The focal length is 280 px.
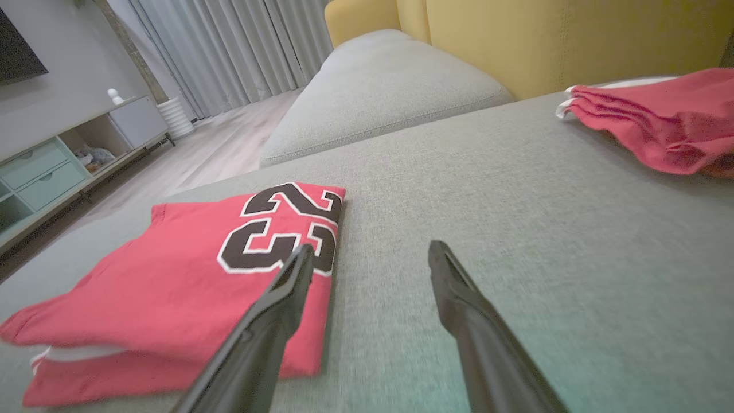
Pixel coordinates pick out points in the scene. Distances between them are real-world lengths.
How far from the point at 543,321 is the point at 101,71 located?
3.636 metres

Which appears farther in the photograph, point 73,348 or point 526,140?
point 526,140

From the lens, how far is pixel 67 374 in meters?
0.172

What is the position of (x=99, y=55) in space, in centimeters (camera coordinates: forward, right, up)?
(240.1, -240.8, 156.6)

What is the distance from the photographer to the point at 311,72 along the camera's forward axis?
3334 mm

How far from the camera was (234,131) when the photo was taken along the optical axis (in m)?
2.504

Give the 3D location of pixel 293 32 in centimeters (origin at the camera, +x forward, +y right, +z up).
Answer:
(309.8, -82.5, 218.6)

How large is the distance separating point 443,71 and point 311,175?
0.501 m

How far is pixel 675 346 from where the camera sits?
0.114 metres

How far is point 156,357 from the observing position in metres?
0.165

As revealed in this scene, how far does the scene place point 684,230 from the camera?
0.149 meters

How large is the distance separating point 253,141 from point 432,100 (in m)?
1.798

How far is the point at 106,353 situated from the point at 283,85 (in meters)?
3.820

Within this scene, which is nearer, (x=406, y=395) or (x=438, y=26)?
(x=406, y=395)

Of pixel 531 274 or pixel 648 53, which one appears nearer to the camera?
pixel 531 274

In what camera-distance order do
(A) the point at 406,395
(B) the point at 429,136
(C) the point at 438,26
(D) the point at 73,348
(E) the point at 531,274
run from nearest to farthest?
(A) the point at 406,395 → (E) the point at 531,274 → (D) the point at 73,348 → (B) the point at 429,136 → (C) the point at 438,26

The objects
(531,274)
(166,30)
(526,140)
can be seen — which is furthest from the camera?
(166,30)

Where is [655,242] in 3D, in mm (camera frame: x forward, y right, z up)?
(149, 158, -7)

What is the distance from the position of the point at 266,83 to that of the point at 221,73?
53.5cm

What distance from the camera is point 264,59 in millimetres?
3250

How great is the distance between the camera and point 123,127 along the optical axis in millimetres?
2197

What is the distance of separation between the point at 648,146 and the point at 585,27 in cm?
36.2

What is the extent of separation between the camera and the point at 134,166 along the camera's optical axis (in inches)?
100.01
